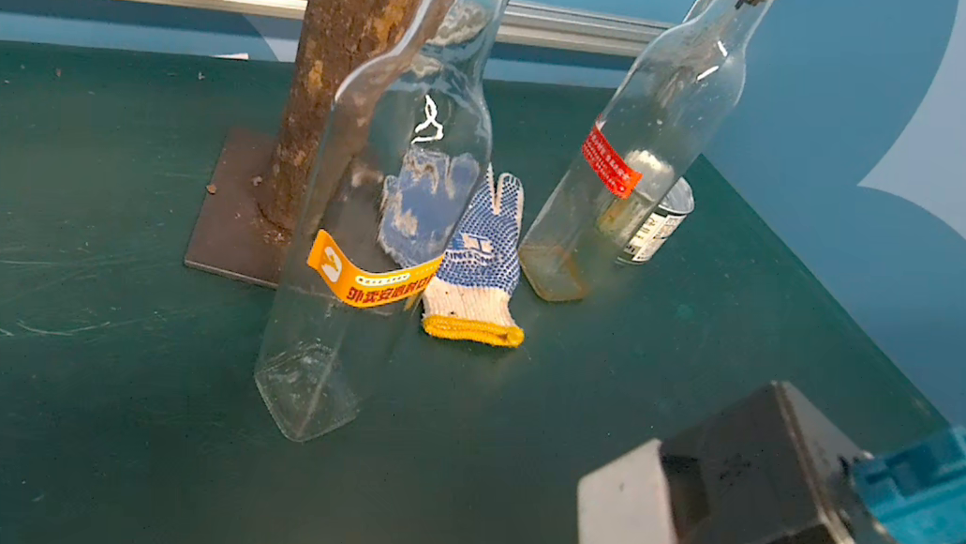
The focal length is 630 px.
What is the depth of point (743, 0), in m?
0.353
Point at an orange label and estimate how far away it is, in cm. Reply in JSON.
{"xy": [367, 289], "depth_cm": 26.0}
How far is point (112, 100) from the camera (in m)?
0.451
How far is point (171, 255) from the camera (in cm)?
38.5
